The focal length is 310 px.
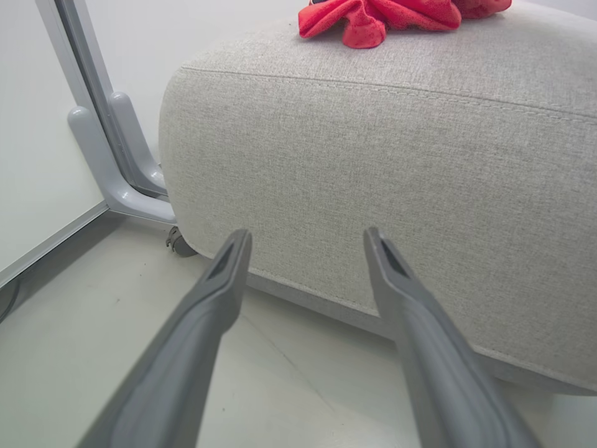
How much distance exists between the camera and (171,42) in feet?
1.990

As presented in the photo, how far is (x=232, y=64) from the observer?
0.900 feet

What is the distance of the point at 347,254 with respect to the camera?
280mm

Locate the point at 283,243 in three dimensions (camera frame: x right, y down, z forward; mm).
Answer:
(-14, 20, 312)

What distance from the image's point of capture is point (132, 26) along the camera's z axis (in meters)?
0.524

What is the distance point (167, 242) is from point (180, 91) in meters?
0.336

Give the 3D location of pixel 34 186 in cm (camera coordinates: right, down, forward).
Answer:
(-38.7, -5.5, 45.1)

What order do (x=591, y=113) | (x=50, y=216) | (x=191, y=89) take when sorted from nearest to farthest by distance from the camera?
(x=591, y=113) < (x=191, y=89) < (x=50, y=216)

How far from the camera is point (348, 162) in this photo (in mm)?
234

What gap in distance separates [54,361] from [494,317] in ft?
1.750

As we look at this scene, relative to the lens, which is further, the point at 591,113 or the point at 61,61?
the point at 61,61

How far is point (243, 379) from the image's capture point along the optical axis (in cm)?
39.4

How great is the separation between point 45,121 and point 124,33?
0.205m

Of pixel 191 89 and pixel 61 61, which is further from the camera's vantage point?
pixel 61 61

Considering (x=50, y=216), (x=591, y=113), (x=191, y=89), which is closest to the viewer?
(x=591, y=113)

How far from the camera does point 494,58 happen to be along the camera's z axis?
0.206m

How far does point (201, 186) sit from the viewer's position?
0.323m

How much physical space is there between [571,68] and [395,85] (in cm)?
12.0

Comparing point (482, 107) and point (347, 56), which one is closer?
point (482, 107)

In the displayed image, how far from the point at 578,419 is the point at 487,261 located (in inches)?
11.30

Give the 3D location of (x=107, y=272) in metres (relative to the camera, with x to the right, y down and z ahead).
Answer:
(-0.329, 0.083, 0.540)

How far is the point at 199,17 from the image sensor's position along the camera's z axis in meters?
0.654

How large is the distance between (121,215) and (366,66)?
0.612 meters
